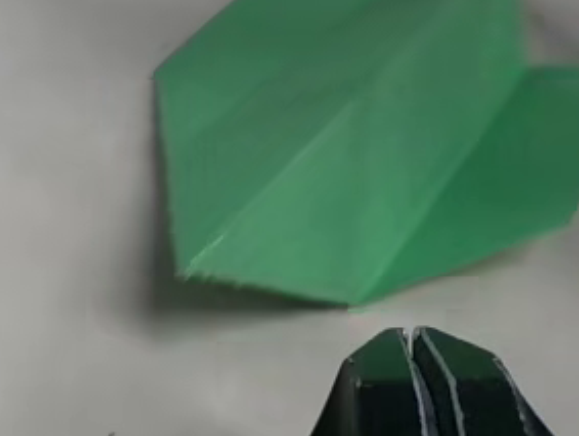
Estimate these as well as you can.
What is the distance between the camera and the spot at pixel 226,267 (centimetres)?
15.1 centimetres
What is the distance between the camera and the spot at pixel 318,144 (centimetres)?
15.7 centimetres
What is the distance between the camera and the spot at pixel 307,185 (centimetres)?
15.4 centimetres
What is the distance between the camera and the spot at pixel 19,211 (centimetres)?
18.5 centimetres
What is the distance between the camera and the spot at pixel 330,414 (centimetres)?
7.7 centimetres
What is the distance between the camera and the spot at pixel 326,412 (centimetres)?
7.8 centimetres
